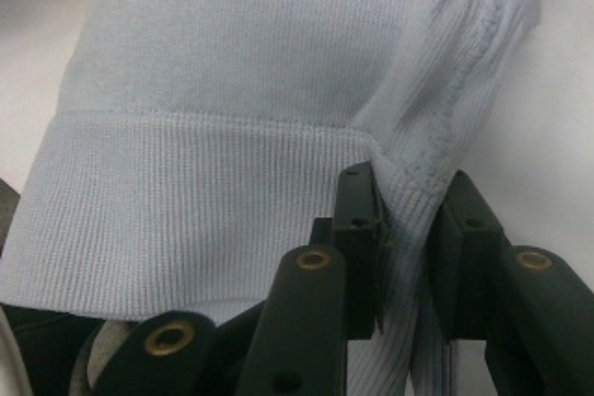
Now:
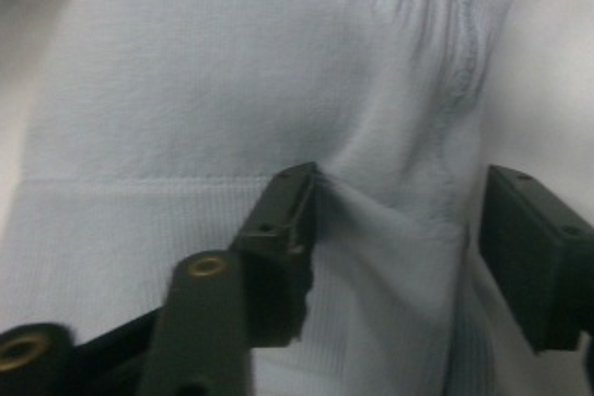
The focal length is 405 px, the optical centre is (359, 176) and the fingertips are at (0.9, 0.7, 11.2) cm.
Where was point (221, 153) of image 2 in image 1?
[249, 93]
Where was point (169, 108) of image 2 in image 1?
[204, 44]
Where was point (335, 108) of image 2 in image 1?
[362, 59]
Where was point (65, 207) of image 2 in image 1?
[98, 136]
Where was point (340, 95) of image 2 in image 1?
[369, 47]
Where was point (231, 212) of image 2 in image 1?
[253, 154]
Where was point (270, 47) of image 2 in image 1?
out of view
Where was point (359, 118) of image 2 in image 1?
[384, 71]
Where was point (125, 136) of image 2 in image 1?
[161, 69]
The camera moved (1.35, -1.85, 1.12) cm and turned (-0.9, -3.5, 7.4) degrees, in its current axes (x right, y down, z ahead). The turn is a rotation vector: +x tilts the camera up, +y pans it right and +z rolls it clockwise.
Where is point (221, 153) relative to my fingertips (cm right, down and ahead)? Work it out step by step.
Same point in image 1: (249, 93)
Lens distortion: small
Without the rotation = (249, 93) rotated by (0.9, 3.5, -7.4) degrees = (265, 101)
Parallax in y = 101 - 153 = -52 px
Pixels from centre = 101 - 176 = -75 px
Depth = (focal length * move down - pixels from centre * move ahead) / parallax = (405 * (-1.85) - (-75) * 1.12) / (-52) = (-749.25 - (-84)) / (-52) = -665.25 / (-52) = 12.8 cm
Right of the camera = (x - centre x) * depth / focal length = (221 - 359) * 12.8 / 405 = -4.4 cm
Down from the camera = (y - centre y) * depth / focal length = (153 - 176) * 12.8 / 405 = -0.7 cm
Offset = (right, down, depth) - fingertips = (-4.4, -0.7, 12.8) - (0.9, 0.7, 11.2) = (-5.3, -1.4, 1.6) cm
Between the fingers? no
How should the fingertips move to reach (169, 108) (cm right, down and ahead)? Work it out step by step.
Same point in image 1: (204, 44)
Lens distortion: small
Without the rotation = (204, 44) rotated by (0.9, 3.5, -7.4) degrees = (215, 59)
Parallax in y = 59 - 108 = -49 px
Pixels from centre = 59 - 176 = -117 px
Depth = (focal length * move down - pixels from centre * move ahead) / parallax = (405 * (-1.85) - (-117) * 1.12) / (-49) = (-749.25 - (-131.04)) / (-49) = -618.21 / (-49) = 12.6 cm
Right of the camera = (x - centre x) * depth / focal length = (169 - 359) * 12.6 / 405 = -5.9 cm
Down from the camera = (y - centre y) * depth / focal length = (108 - 176) * 12.6 / 405 = -2.1 cm
Offset = (right, down, depth) - fingertips = (-5.9, -2.1, 12.6) - (0.9, 0.7, 11.2) = (-6.8, -2.8, 1.4) cm
Between the fingers? no
